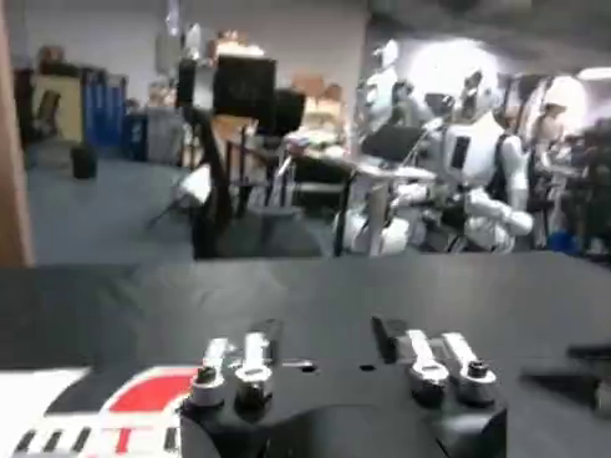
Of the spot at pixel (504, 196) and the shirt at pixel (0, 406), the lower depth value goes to the shirt at pixel (0, 406).
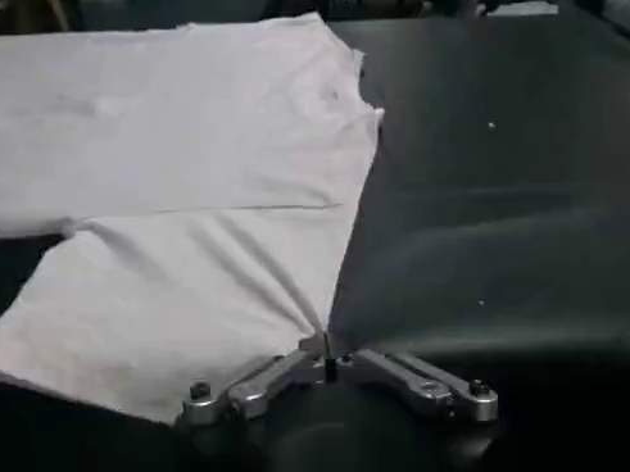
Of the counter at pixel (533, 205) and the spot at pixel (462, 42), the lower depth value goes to the counter at pixel (533, 205).
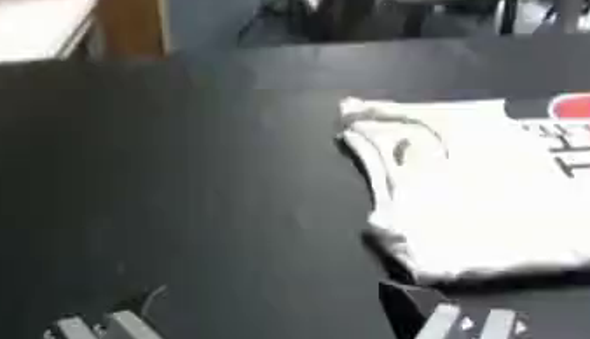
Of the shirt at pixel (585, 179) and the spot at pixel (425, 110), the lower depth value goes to the shirt at pixel (585, 179).
